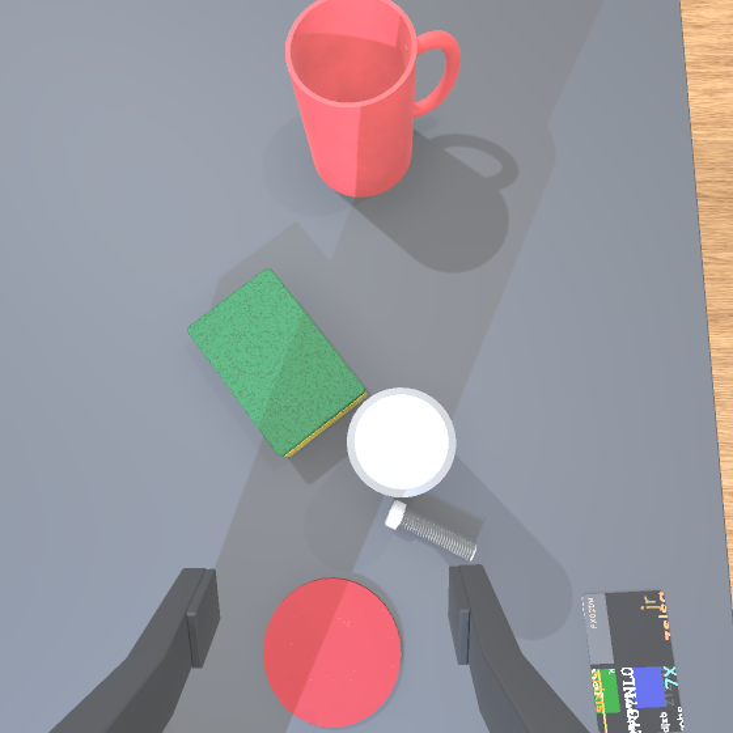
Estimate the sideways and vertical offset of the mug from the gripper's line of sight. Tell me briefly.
Just 4 mm to the right and 200 mm up.
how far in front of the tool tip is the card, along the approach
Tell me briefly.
Approximately 176 mm.
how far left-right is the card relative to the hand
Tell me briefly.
Just about 184 mm to the right.
